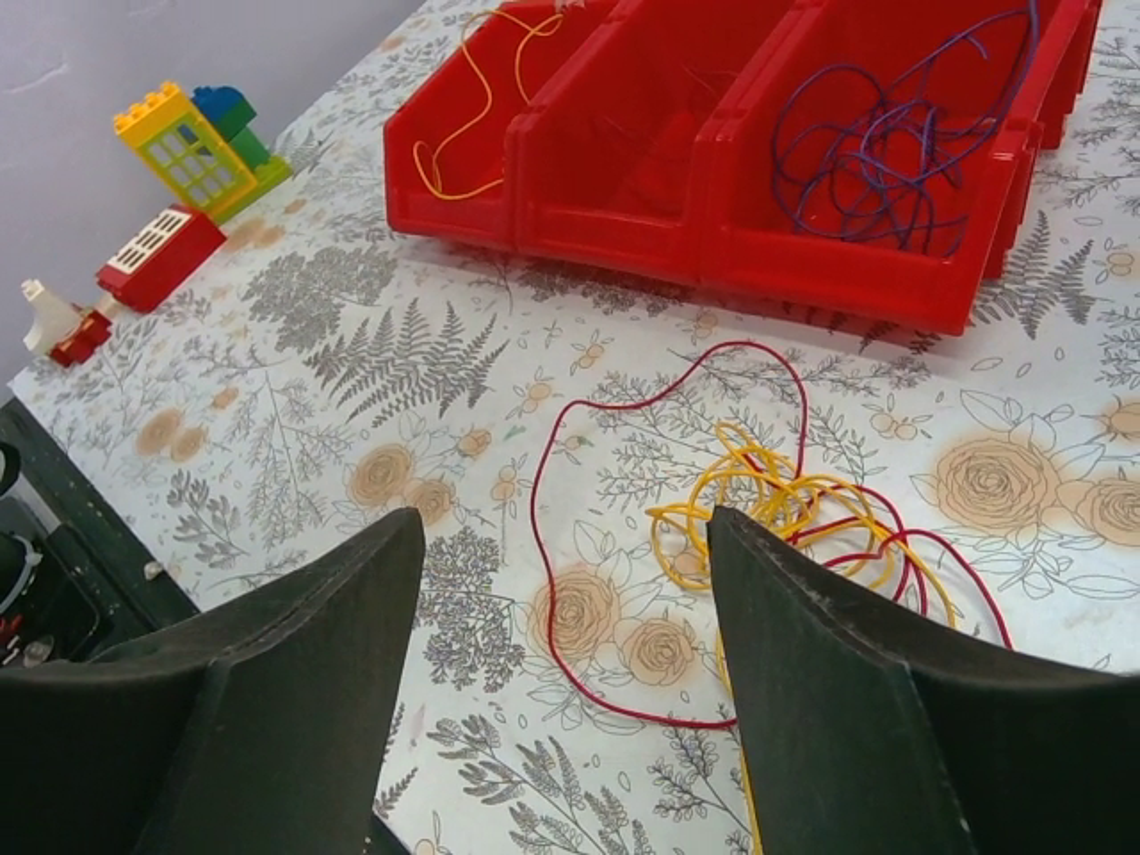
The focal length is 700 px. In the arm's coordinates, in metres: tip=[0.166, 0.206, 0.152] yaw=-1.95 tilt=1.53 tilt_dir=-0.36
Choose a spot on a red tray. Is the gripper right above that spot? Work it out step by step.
Red tray: at (635, 159)
Going straight down, the gripper lands at: (707, 710)
Offset right in the image ≈ -0.003 m
Offset up in the image ≈ 0.338 m
Image right, in the arm's axes = (cos(yaw), sin(yaw)) = (cos(-1.95), sin(-1.95)) = (-0.370, -0.929)
Image up, in the arm's axes = (-sin(yaw), cos(yaw)) = (0.929, -0.370)
Move = offset right × image right + offset up × image up = -0.003 × (-0.370, -0.929) + 0.338 × (0.929, -0.370) = (0.315, -0.122) m
Target = tip + move = (0.166, 0.206) + (0.315, -0.122) = (0.481, 0.084) m
Length of the move = √(0.315² + (-0.122)²) = 0.338 m
Lined up (within 0.02 m)? 0.338 ≥ 0.02, so no
